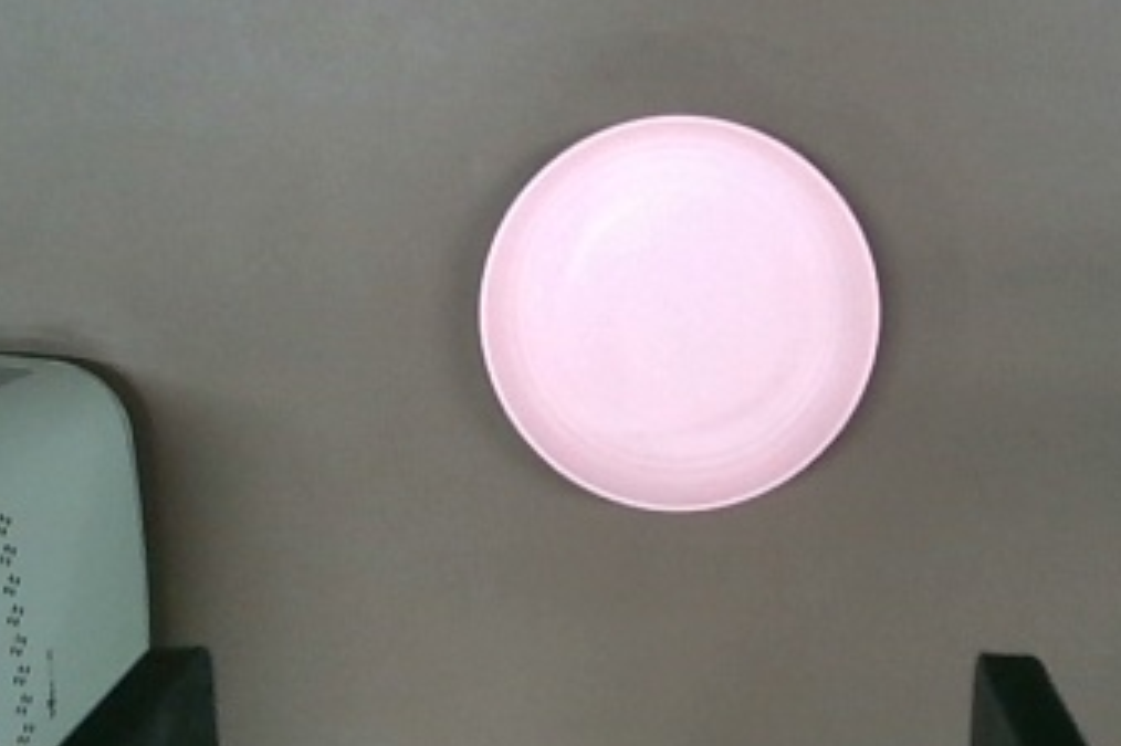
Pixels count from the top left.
What would you say the width of the pink plate is?

197 millimeters.

